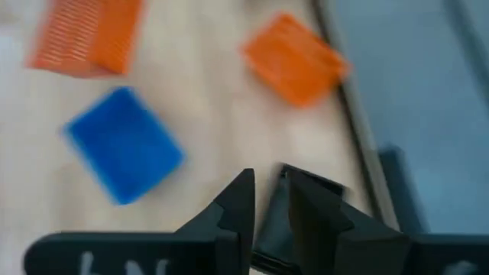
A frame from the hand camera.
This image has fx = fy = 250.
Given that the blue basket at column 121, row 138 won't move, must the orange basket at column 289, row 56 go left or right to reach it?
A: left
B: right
A

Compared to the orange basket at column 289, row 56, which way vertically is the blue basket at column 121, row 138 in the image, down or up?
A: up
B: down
B

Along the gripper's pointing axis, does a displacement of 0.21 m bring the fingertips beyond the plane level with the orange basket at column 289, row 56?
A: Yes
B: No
B

